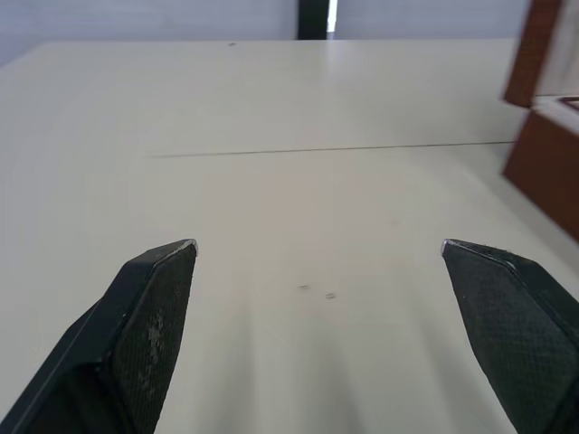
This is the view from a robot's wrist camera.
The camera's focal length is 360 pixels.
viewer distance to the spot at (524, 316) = 0.067 m.
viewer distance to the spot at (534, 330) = 0.064 m.
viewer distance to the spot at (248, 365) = 0.141 m.
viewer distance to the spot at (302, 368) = 0.141 m.
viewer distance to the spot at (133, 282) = 0.068 m.
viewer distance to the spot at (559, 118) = 0.210 m.
